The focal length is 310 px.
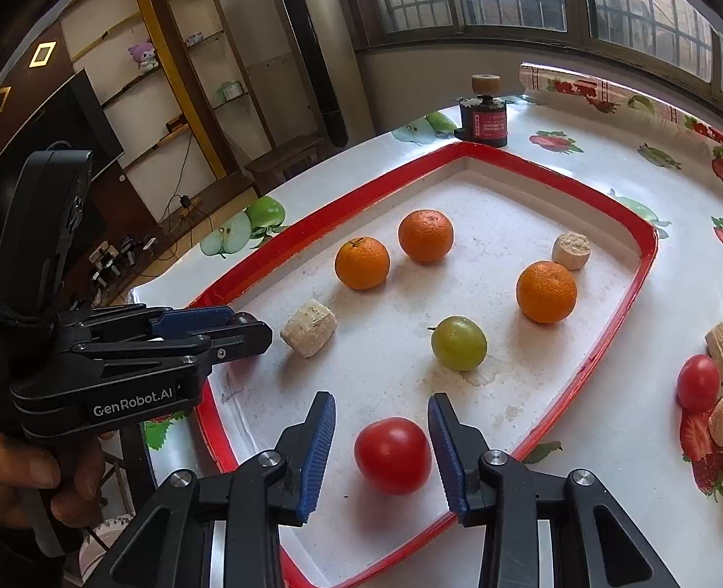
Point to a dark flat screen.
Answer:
(49,129)

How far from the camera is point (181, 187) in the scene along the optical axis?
165.4 cm

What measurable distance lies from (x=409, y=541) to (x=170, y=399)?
11.3cm

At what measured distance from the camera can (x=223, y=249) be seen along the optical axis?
0.904ft

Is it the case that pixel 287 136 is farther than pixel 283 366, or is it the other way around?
pixel 287 136

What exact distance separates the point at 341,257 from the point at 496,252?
0.343 feet

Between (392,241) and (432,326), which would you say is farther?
(392,241)

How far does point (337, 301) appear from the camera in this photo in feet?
0.654

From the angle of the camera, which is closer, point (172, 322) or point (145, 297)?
point (172, 322)

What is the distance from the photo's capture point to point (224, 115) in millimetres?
1514

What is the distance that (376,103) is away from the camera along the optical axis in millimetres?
1797

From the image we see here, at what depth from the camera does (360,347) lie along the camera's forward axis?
171 mm

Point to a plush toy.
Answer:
(145,56)

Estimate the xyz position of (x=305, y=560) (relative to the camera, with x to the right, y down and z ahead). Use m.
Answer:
(-0.028, 0.120, 0.098)

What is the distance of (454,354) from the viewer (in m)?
0.136

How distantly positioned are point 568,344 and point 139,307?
256mm

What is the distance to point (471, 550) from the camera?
0.088 metres

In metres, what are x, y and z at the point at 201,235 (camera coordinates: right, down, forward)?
(-0.876, -0.334, 1.495)

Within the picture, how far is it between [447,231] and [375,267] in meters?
0.051

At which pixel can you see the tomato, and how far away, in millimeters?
[392, 455], 100 millimeters
